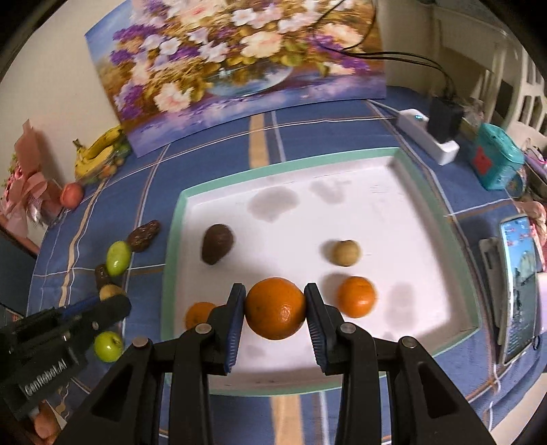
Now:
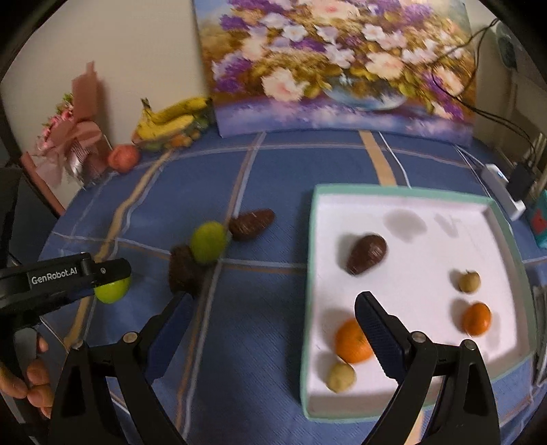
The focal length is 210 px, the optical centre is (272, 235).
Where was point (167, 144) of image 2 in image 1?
[100, 176]
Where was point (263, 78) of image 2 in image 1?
[154, 97]
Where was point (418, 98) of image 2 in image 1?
[306, 64]
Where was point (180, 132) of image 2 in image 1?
[105, 164]
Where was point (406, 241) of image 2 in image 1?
[269, 221]
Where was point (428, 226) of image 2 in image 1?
[301, 198]
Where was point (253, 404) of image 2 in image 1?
hidden
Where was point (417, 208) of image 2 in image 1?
[291, 182]
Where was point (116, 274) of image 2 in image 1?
moved
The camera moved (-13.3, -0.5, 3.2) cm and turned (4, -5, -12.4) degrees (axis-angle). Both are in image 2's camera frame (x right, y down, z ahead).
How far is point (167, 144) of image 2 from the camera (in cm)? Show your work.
Same point in image 1: (100, 176)
Lens distortion: too large to triangulate
Depth ≈ 43.2 cm
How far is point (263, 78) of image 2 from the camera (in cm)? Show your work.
Same point in image 1: (154, 97)
Lens distortion: too large to triangulate
Depth ≈ 32.0 cm
